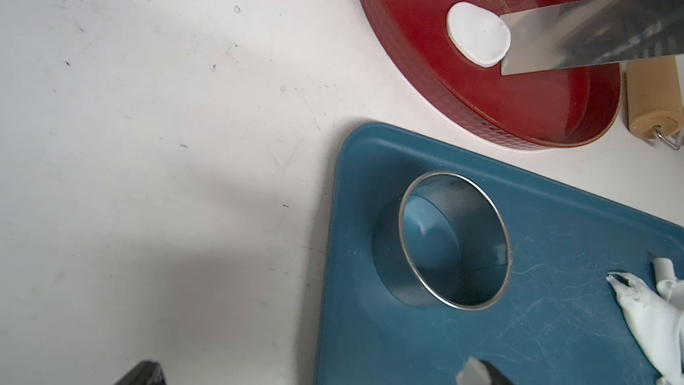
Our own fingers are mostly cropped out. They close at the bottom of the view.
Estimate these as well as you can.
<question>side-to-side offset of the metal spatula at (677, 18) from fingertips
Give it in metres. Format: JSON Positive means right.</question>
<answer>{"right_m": 0.256}</answer>
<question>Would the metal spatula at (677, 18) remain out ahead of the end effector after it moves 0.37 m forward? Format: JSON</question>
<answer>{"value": false}</answer>
